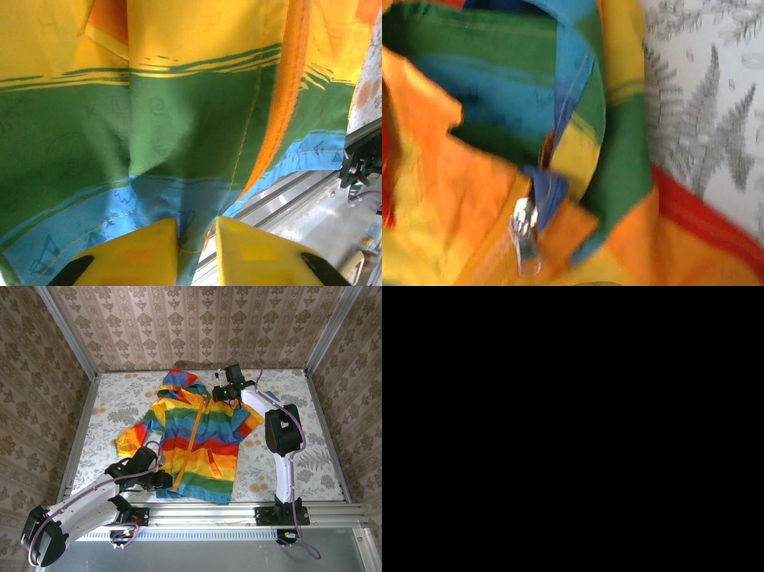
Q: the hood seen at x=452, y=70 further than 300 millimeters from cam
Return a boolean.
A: false
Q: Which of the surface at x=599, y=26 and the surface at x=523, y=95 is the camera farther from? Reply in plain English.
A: The surface at x=523, y=95 is the farther one.
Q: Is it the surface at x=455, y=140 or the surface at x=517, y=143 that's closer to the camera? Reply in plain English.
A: Going with the surface at x=455, y=140.
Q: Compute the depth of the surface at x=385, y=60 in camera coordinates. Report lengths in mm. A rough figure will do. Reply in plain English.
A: The camera is 181 millimeters from the surface at x=385, y=60.
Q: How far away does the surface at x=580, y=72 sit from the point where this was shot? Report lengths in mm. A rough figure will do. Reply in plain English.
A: 169 millimeters from the camera.
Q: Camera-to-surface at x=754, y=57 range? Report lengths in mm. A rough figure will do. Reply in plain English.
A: Around 176 millimeters.
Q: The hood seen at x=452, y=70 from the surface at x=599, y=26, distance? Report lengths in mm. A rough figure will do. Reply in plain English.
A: About 94 millimeters apart.
